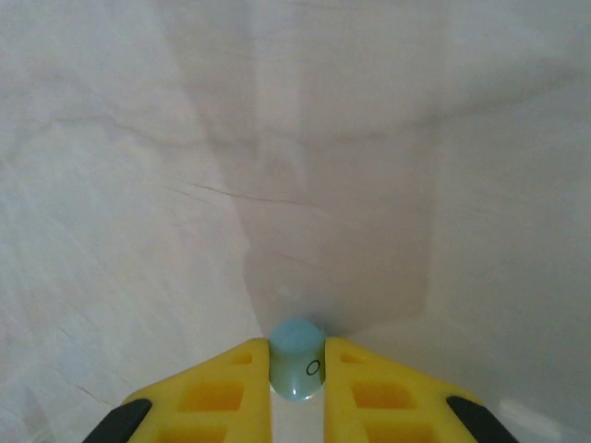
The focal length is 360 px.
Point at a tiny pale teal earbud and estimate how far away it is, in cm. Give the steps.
Location: (296, 341)
Endpoints: (296, 319), (296, 401)
Span in the image = 401 - 319 = 82 px
Physical span ≈ 1.9 cm
Depth = focal length × physical span / span in the image = 360 × 1.9 / 82 = 8.3 cm
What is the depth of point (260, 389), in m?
0.067
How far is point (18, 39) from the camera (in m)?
0.127
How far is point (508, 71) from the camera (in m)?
0.066
